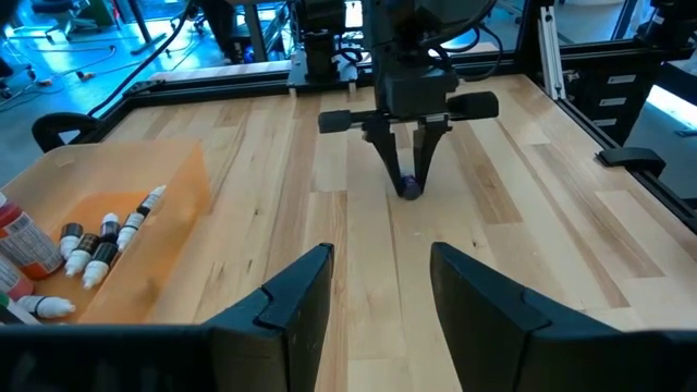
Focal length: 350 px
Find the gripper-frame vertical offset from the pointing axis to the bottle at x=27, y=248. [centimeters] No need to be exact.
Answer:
10 down
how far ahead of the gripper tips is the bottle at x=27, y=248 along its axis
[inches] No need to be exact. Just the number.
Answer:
7
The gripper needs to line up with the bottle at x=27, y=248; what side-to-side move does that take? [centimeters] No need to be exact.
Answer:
31 left
